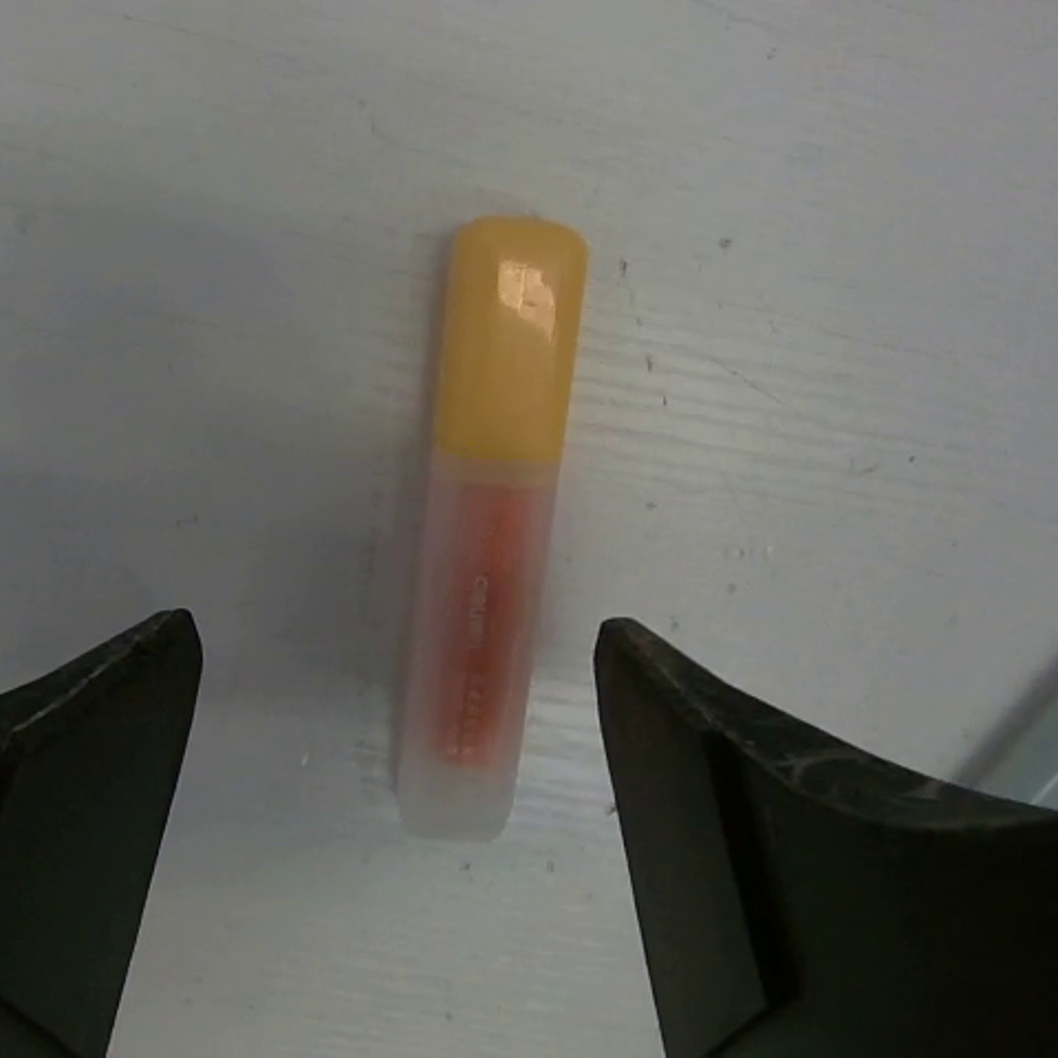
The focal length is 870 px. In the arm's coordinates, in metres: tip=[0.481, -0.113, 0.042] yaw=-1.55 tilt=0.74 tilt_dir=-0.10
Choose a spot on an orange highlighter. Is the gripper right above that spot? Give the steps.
Orange highlighter: pixel (516, 265)
Spot straight below the gripper: (385, 604)
Offset right in the image ≈ 0.021 m
Offset up in the image ≈ 0.063 m
Image right, in the arm's axes = (cos(yaw), sin(yaw)) = (cos(-1.55), sin(-1.55)) = (0.021, -1.000)
Image up, in the arm's axes = (-sin(yaw), cos(yaw)) = (1.000, 0.021)
Move = offset right * image right + offset up * image up = 0.021 * (0.021, -1.000) + 0.063 * (1.000, 0.021) = (0.063, -0.020) m
New position = tip + move = (0.481, -0.113) + (0.063, -0.020) = (0.544, -0.133) m
Length of the move = sqrt(0.063^2 + (-0.020)^2) = 0.066 m
Lined up (within 0.02 m)? 0.066 >= 0.02, so no
